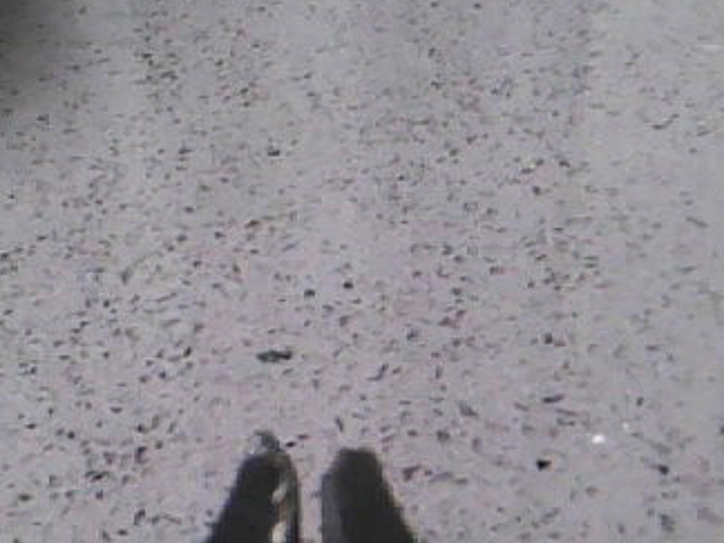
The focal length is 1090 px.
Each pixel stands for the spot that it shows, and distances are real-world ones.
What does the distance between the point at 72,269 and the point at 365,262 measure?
0.059 meters

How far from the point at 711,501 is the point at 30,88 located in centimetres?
18.9

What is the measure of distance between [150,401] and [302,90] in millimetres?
107

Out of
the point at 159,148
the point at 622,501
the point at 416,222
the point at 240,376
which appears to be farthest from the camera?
the point at 159,148

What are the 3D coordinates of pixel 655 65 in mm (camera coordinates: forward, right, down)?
(271, 71, -50)

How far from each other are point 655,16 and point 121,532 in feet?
0.652

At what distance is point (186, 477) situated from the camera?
174 millimetres

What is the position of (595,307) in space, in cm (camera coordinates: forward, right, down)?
(20.4, 4.3, 0.6)

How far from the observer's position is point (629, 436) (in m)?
0.179

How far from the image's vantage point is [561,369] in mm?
191

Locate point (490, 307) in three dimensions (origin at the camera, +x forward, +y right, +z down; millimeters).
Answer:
(204, 24, 7)

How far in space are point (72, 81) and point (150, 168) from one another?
48mm

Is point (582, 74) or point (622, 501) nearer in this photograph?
point (622, 501)

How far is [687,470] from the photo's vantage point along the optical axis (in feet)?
0.571

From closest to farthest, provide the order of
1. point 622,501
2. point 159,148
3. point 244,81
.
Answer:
point 622,501, point 159,148, point 244,81

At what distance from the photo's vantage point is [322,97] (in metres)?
0.265

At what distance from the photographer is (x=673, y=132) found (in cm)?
24.8

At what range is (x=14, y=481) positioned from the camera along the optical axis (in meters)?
0.174

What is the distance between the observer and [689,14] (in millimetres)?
291

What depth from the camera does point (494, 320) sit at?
0.202 m

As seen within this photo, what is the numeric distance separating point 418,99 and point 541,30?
4.7 centimetres

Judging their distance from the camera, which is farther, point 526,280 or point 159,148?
point 159,148

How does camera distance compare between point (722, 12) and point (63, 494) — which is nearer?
point (63, 494)
